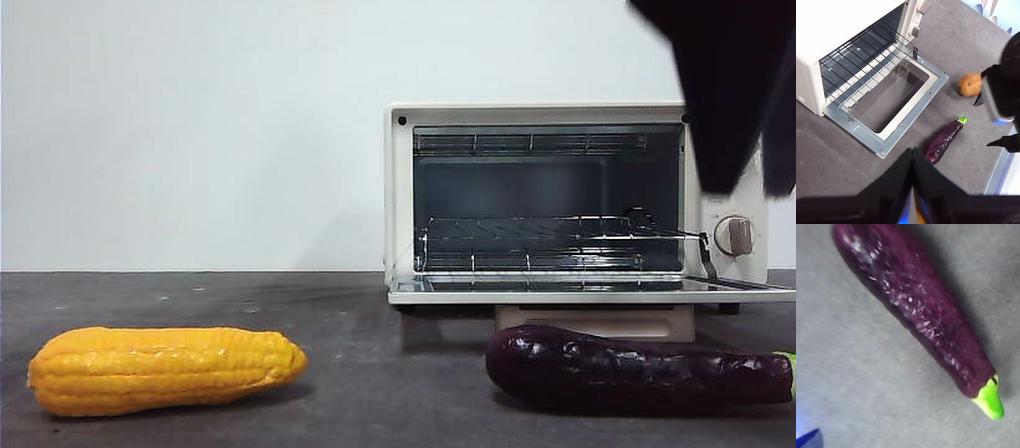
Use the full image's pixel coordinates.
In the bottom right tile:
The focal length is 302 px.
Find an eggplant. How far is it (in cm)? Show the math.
Position in the image: (914, 304)
Endpoints: (906, 327), (948, 289)
Apparent span = sqrt((948 - 906)**2 + (327 - 289)**2) = 57 px
Physical span ~ 3.8 cm
Distance from the camera = focal length * physical span / apparent span = 302 * 3.8 / 57 = 20.1 cm
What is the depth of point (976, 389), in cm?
21.4
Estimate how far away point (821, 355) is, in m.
0.24
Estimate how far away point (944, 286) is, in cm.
20.5
